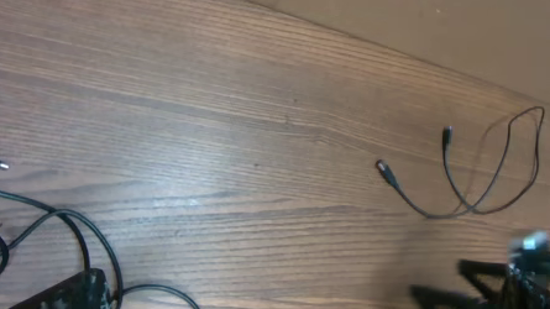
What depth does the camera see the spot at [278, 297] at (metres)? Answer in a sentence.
The camera sees the spot at [278, 297] at a depth of 0.484 m.
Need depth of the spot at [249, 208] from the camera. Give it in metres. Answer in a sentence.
Measured from the camera, the spot at [249, 208] is 0.491 m away.
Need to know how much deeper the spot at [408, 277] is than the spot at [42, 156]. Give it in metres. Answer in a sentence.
The camera's distance to the spot at [408, 277] is greater than its distance to the spot at [42, 156] by 0.144 m.
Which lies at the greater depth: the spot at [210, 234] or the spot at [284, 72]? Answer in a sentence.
Of the pair the spot at [210, 234] and the spot at [284, 72], the one farther out is the spot at [284, 72].
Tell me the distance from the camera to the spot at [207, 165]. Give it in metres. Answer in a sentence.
Looking through the camera, the spot at [207, 165] is about 0.481 m away.
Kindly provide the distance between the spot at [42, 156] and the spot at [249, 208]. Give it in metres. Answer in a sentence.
As the crow flies, the spot at [42, 156] to the spot at [249, 208] is 0.221 m.
